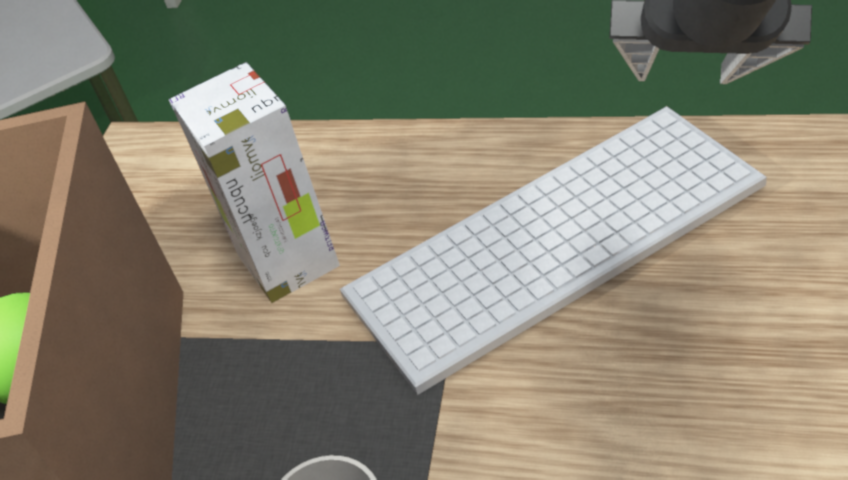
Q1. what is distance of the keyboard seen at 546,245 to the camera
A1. 34.0 inches

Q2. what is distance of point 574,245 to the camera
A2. 33.8 inches

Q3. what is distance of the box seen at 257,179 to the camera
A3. 32.0 inches

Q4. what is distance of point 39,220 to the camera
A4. 32.6 inches

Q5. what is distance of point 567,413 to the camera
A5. 30.3 inches

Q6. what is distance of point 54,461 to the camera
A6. 23.2 inches

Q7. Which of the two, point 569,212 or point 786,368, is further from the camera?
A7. point 569,212

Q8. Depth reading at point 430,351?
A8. 31.9 inches

